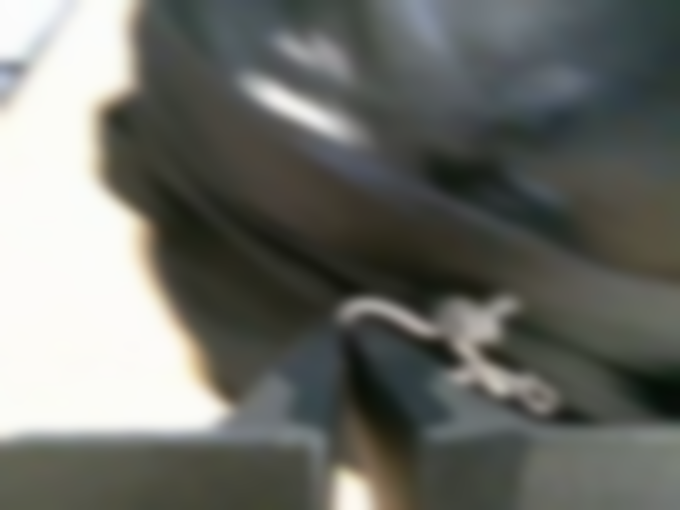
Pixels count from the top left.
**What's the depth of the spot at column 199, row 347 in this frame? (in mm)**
186 millimetres.

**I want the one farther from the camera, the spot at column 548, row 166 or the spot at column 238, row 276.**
The spot at column 238, row 276.

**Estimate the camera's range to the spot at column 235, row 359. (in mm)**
182 millimetres.

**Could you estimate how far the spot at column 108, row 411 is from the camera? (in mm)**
171 millimetres.

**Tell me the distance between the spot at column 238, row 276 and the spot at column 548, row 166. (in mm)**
124 millimetres.

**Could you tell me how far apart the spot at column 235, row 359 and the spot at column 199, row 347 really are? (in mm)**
17 millimetres.

